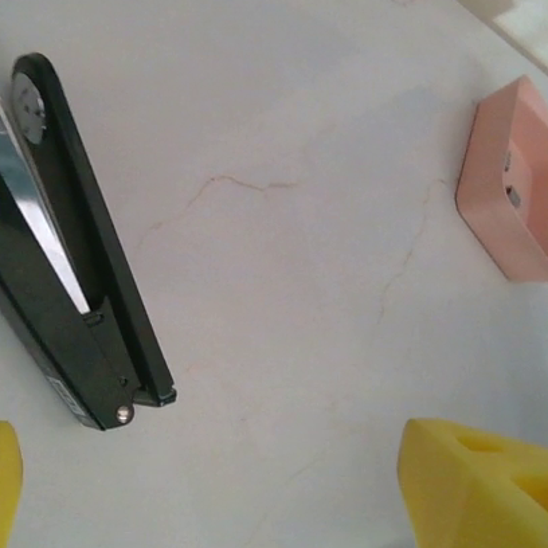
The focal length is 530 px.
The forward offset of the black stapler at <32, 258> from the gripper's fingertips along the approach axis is 10.4 cm.
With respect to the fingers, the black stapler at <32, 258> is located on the left.
